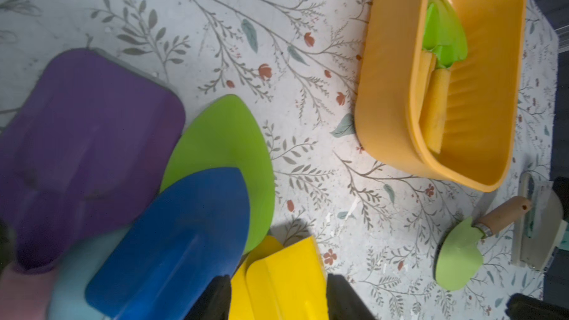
The straight-line distance between the gripper tips and the shallow yellow-orange plastic storage box seen at [472, 160] is 24.8 cm.
